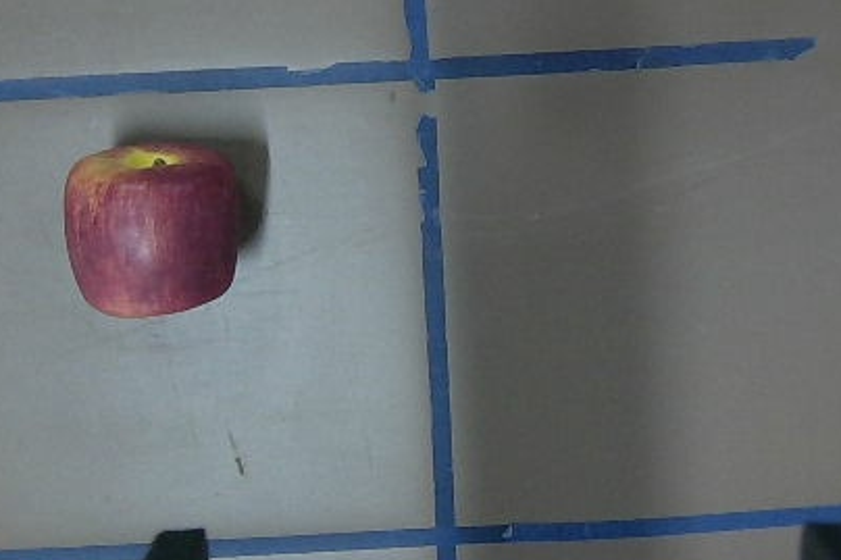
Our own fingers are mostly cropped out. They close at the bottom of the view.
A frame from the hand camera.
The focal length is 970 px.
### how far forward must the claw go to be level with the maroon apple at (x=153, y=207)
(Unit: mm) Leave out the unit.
239

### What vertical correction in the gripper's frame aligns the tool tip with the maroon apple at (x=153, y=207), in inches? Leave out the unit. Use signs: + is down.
-1.1

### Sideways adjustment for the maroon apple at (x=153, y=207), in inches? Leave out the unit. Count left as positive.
+4.9

